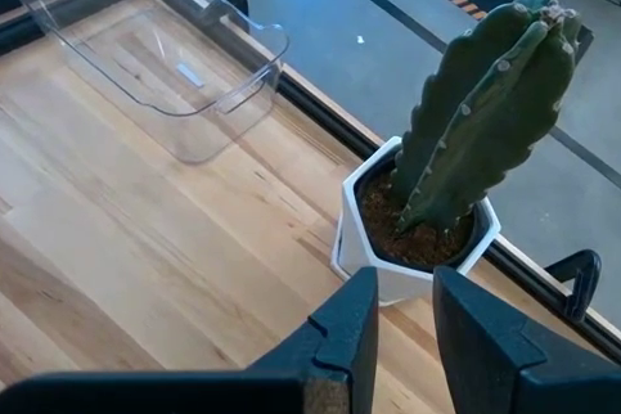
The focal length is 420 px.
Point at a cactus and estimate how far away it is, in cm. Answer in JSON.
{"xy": [486, 112], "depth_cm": 21.2}
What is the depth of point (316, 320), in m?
0.073
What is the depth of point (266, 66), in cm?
46.6
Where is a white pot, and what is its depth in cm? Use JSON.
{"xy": [404, 282], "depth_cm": 35.6}
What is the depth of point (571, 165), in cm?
182.5
